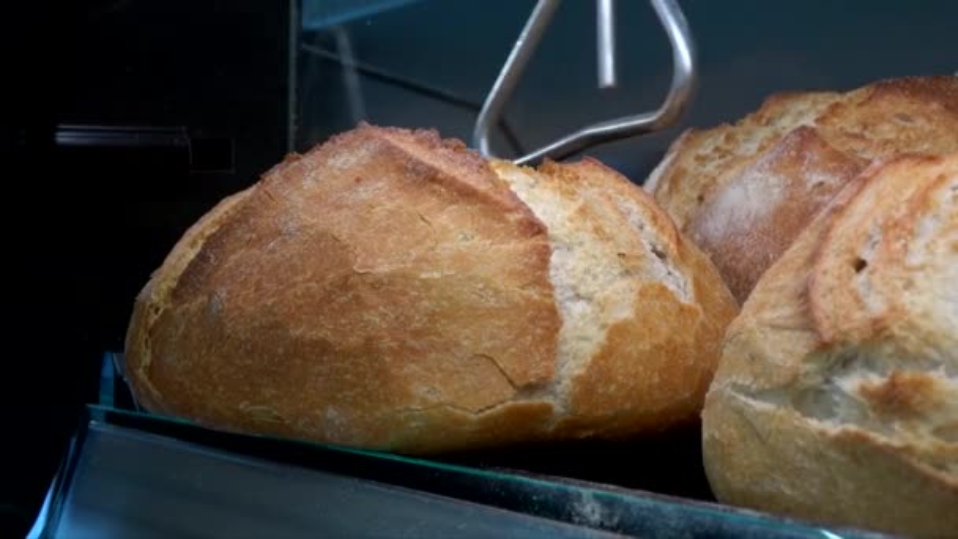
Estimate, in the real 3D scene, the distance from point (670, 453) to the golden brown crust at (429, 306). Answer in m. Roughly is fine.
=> They're about 0.12m apart.
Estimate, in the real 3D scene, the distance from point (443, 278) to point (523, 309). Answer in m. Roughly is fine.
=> They're about 0.03m apart.
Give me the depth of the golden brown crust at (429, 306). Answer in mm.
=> Estimated at 600mm.
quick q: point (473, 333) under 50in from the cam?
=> Yes
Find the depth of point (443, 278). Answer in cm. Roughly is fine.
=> That's 60cm.
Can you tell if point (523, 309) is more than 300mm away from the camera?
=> Yes
